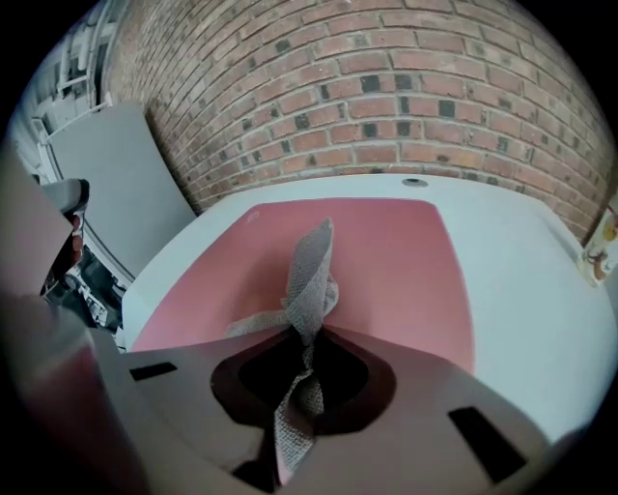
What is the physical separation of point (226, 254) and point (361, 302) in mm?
220

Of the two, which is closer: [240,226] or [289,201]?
[240,226]

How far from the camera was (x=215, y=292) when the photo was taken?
0.560 ft

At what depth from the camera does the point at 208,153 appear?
48.2cm

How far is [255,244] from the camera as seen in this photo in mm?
228

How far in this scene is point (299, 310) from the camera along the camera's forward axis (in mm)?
91

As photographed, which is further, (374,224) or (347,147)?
(347,147)

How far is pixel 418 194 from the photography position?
0.23 metres

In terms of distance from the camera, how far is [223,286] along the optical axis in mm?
175

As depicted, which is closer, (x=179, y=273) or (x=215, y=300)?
(x=215, y=300)

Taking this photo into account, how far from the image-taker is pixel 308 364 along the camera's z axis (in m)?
0.10

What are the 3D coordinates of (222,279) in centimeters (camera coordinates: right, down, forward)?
(-12.1, 3.9, 18.5)

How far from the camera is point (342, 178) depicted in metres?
0.37

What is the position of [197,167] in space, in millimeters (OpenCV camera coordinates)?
(-554, -419, 558)

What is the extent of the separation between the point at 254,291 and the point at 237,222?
0.22m

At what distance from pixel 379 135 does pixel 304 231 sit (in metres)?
0.33

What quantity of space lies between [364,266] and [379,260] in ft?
0.06
